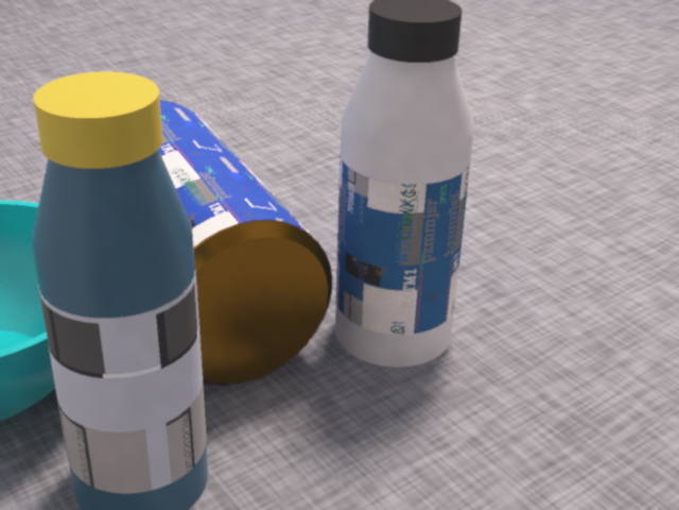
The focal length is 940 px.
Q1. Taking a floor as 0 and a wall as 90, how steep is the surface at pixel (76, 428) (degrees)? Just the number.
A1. 90

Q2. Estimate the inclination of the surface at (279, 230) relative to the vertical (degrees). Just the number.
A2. 41

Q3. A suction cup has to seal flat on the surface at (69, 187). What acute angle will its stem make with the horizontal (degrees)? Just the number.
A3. 17

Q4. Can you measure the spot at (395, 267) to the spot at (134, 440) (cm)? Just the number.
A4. 11.1

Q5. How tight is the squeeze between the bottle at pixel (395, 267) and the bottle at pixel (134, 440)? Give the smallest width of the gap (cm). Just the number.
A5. 7.4

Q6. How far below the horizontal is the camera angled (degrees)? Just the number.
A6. 32

